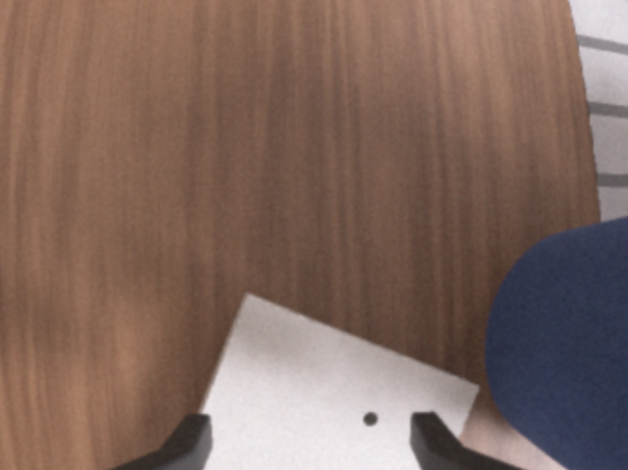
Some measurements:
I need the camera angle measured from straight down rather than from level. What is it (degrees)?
10 degrees
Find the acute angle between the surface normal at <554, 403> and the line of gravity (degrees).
87 degrees
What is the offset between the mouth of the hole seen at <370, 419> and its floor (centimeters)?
0.9 centimeters
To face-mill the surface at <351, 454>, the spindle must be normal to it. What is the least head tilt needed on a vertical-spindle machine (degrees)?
0 degrees
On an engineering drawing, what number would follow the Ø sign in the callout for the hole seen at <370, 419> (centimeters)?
0.6 centimeters
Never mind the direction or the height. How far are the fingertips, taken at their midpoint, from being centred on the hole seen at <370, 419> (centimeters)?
2.8 centimeters
